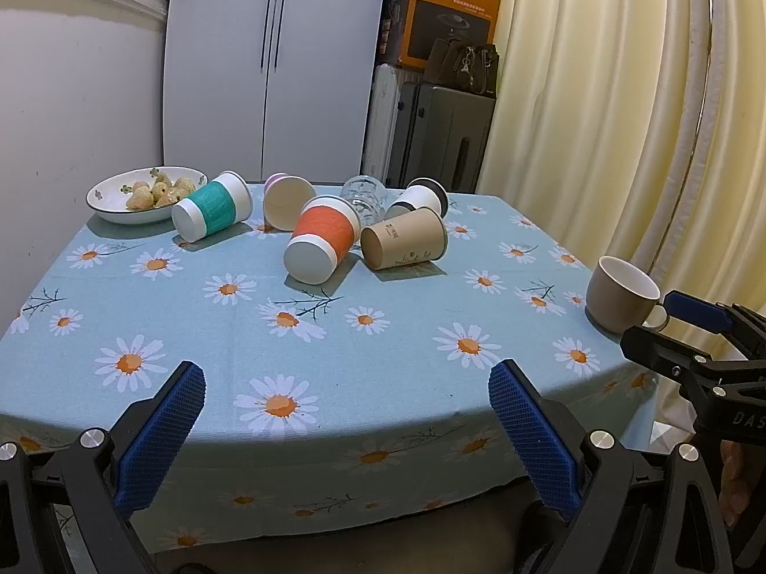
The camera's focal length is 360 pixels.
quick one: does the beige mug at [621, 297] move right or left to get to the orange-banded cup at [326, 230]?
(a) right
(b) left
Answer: (b) left
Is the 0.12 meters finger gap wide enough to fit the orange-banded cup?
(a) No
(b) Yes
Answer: (b) Yes
